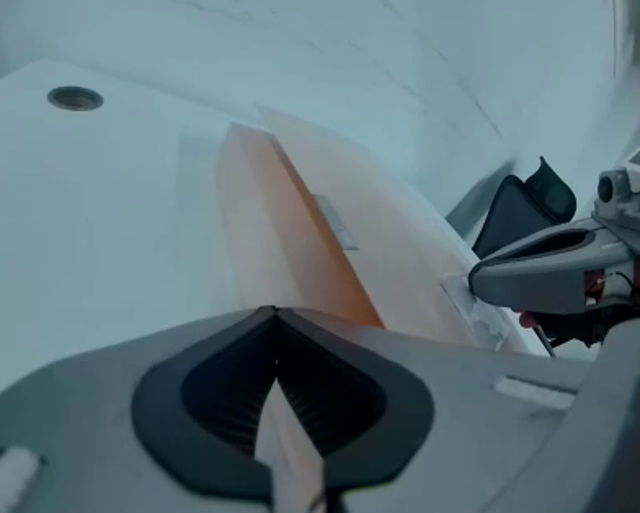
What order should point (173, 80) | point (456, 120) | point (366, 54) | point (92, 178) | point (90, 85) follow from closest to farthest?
point (92, 178), point (90, 85), point (173, 80), point (366, 54), point (456, 120)

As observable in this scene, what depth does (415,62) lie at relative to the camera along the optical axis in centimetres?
41.3

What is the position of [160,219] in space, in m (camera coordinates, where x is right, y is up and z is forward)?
(-0.127, 0.024, 0.171)

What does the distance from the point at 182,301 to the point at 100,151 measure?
6.48 inches

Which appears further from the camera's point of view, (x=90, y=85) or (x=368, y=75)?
(x=368, y=75)

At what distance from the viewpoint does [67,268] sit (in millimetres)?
107

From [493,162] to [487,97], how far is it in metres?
0.361

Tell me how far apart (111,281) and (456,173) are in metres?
0.962

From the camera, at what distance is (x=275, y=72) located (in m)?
0.333

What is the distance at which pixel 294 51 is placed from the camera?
0.316 metres

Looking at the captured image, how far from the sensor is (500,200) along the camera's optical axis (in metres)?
0.886

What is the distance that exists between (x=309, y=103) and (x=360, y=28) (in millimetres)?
171

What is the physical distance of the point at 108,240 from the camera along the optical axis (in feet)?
0.439

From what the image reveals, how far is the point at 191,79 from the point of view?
0.286 m

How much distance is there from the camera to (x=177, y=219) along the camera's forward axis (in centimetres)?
18.1

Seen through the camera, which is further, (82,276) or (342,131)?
(342,131)

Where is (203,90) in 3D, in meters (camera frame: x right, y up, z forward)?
(-0.188, 0.266, 0.309)

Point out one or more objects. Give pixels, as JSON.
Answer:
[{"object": "folder", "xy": [311, 234]}]
